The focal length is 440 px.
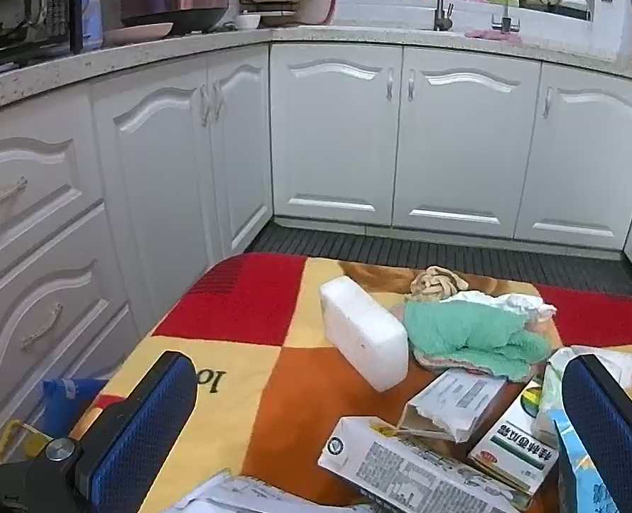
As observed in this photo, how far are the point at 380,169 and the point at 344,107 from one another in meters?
0.26

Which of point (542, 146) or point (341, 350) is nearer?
point (341, 350)

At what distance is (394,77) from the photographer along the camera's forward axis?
1.33m

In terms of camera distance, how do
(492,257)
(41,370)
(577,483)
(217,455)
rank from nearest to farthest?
(577,483), (217,455), (41,370), (492,257)

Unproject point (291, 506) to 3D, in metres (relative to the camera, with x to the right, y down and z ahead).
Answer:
(-0.017, 0.132, 0.205)

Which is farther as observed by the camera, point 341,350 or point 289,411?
point 341,350

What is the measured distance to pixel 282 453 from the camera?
28.5 cm

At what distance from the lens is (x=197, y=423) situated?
30.6 centimetres

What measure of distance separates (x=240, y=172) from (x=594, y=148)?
1.19 metres

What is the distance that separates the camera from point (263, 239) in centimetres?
163.0

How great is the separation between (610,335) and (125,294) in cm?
82.2

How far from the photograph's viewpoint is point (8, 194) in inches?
19.69

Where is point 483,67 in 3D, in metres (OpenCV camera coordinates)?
(0.523, -0.607, 1.233)

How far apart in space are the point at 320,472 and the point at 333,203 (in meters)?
1.39

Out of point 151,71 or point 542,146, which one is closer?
point 151,71

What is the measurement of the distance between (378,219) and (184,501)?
143.9cm

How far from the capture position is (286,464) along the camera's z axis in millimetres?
276

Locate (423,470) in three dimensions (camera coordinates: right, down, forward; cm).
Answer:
(5.3, 11.4, 20.7)

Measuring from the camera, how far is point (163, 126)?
882mm

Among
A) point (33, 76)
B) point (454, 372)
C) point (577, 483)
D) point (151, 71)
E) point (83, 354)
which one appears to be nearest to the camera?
point (577, 483)

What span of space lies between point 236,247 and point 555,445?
4.006 feet

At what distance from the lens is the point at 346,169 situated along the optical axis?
60.45 inches

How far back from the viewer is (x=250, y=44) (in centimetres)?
123.0
